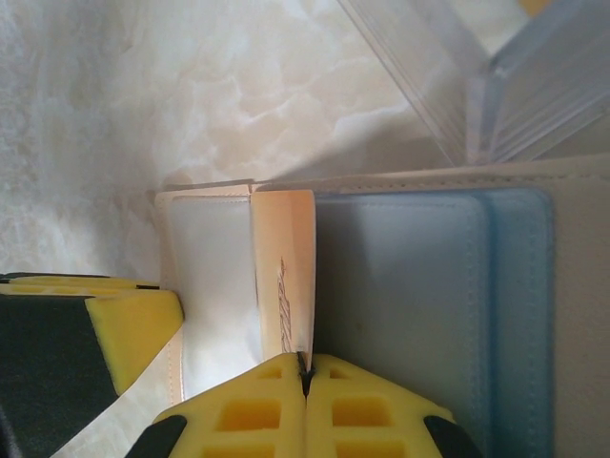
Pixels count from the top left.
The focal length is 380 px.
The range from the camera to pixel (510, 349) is 7 cm.
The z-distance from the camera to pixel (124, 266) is 20 cm.
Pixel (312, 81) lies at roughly 10 cm from the camera.
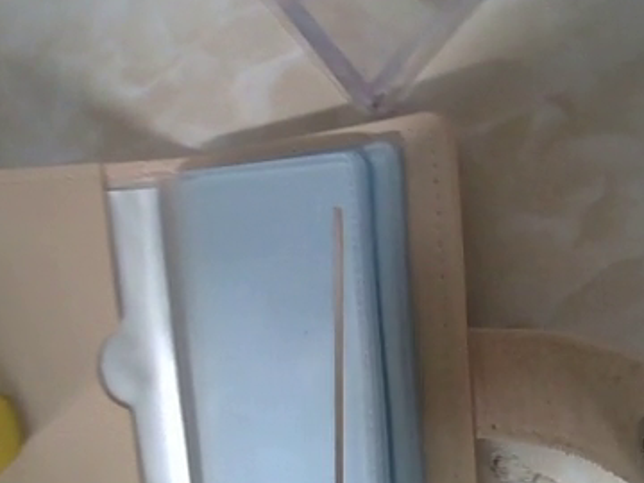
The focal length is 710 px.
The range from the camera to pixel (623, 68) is 12 cm.
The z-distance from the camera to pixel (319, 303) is 14 cm.
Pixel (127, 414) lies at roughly 18 cm from the camera.
